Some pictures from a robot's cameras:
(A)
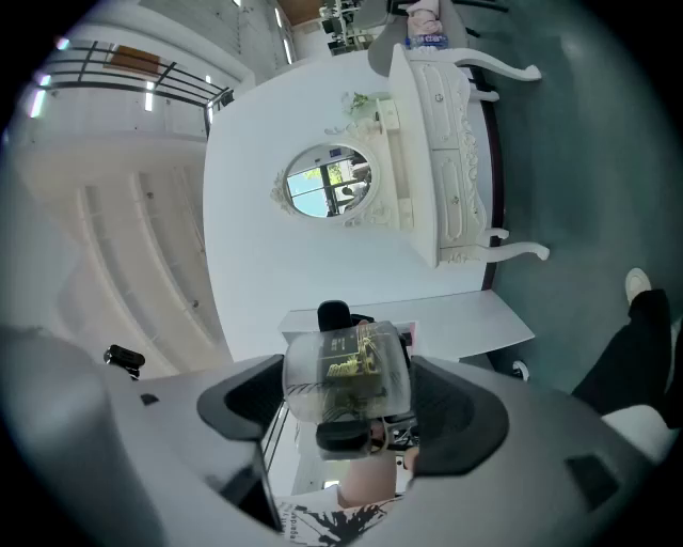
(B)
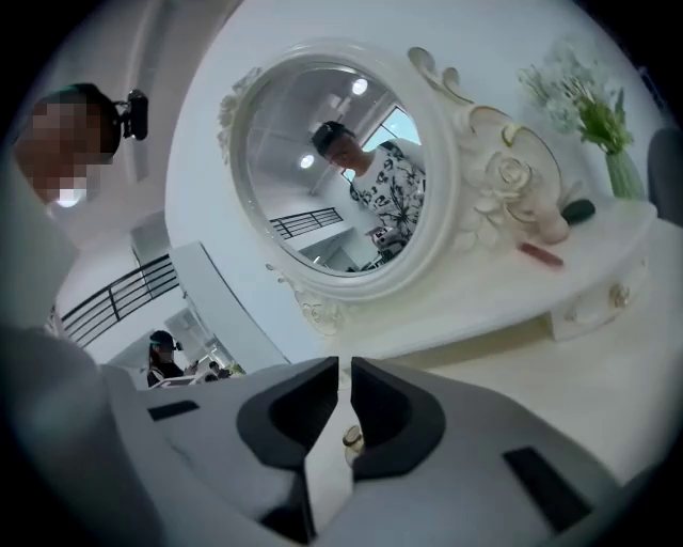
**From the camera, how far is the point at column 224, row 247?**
2.2 ft.

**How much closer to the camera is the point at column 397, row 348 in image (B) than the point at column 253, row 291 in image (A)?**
4.0 ft.

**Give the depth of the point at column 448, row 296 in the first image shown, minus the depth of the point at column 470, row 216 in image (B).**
3.4 ft.

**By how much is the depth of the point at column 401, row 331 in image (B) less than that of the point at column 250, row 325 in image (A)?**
4.7 ft.

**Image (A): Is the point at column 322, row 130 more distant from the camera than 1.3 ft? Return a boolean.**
True

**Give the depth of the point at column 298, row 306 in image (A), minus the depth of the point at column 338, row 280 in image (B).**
3.6 ft.

